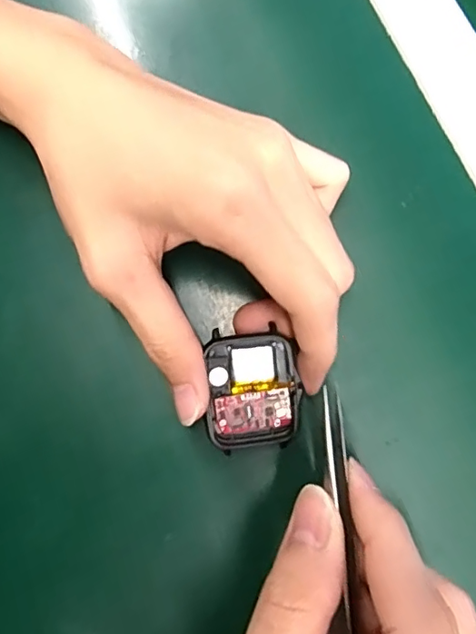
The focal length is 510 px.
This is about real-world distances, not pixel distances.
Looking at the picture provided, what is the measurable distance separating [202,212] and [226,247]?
1.5 cm

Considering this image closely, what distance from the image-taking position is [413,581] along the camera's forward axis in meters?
0.151

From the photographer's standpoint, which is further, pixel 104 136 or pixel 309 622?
pixel 104 136

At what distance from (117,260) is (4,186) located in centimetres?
8.4

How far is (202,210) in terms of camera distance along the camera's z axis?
164 mm

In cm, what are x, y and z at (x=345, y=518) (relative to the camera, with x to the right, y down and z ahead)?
(3.5, 6.2, 17.7)

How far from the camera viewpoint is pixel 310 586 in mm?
164

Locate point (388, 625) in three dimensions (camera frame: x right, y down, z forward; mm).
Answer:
(40, 78, 148)

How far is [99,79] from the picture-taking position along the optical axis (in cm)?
18.8

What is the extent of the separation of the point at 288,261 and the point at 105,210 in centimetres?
6.7

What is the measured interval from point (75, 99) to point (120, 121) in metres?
0.021

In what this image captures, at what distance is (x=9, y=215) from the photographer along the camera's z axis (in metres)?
0.230

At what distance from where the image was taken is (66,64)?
7.44 inches

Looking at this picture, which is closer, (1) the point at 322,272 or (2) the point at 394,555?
(2) the point at 394,555

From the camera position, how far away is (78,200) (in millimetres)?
185

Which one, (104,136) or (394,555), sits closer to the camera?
(394,555)

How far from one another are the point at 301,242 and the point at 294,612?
108 mm

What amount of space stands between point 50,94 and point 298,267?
115mm

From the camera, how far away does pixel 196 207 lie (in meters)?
0.165

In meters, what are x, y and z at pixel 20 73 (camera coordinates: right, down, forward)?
(-0.082, -0.094, 0.186)

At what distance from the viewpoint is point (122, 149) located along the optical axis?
7.14 inches
